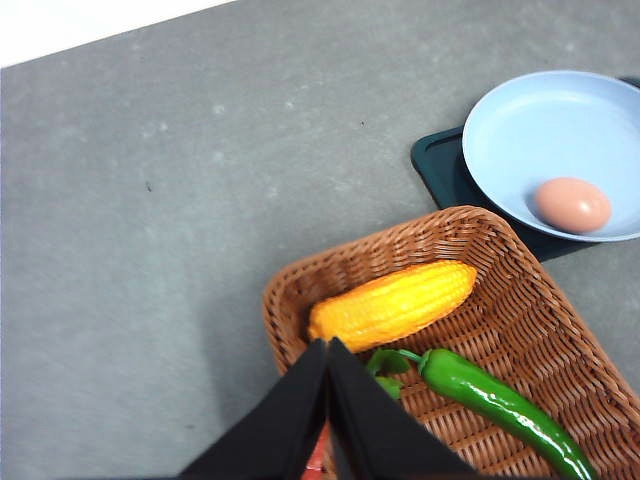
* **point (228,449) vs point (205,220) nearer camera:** point (228,449)
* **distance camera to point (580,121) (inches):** 18.7
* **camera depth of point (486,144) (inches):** 18.2
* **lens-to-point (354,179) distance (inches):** 18.3
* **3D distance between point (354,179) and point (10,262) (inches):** 13.6
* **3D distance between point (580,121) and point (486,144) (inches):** 4.2
